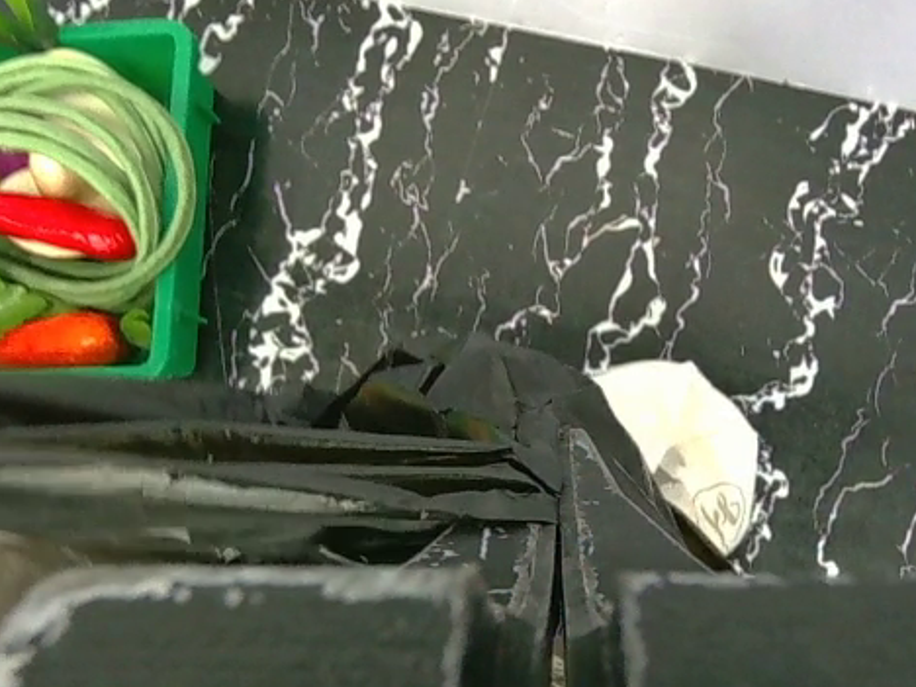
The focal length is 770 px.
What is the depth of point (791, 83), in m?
0.546
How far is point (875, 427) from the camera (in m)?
0.500
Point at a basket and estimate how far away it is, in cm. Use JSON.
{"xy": [179, 292], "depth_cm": 48.6}
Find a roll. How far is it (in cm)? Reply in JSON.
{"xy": [689, 439], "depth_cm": 40.6}
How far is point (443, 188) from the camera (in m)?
0.544
